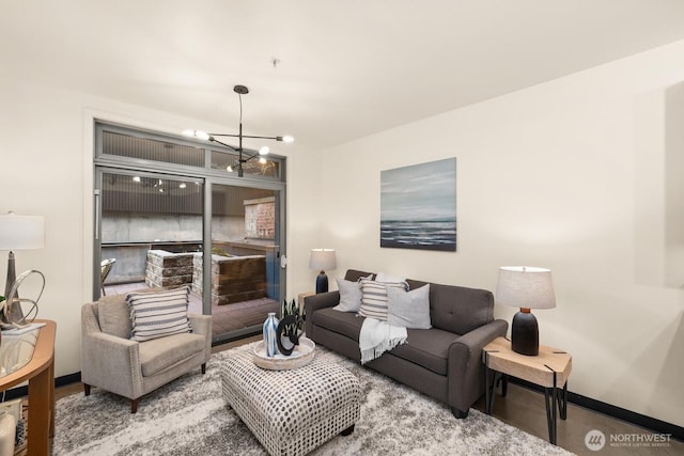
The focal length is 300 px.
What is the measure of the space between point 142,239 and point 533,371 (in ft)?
12.8

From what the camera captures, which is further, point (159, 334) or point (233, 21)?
point (159, 334)

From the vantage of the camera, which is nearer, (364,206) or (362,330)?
(362,330)

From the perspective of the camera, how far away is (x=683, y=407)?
2.06 metres

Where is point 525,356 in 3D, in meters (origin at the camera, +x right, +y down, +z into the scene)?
(1.37, 0.96, 2.25)

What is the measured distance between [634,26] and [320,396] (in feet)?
10.2

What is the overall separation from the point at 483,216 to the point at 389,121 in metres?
1.58

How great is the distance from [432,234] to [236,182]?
103 inches

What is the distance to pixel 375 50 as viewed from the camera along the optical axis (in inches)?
87.3

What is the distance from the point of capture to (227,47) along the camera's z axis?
216 centimetres

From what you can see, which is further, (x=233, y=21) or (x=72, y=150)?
(x=72, y=150)

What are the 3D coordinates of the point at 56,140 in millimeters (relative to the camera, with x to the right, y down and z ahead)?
(-2625, -805, 2752)

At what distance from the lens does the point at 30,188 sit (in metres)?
2.64

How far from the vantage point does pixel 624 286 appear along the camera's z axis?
2266mm

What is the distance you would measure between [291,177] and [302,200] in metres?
0.39

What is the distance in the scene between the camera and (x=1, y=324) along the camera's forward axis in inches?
80.3

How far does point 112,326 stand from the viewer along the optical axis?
2.64 m

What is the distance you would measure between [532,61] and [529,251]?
62.4 inches

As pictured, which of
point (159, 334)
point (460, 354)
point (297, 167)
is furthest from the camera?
point (297, 167)

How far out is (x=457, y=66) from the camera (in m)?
2.42

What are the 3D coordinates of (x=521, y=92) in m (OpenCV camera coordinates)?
(1.67, -1.26, 2.79)

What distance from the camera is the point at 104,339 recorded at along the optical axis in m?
2.38

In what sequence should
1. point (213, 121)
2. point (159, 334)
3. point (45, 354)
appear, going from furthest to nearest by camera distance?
point (213, 121) → point (159, 334) → point (45, 354)
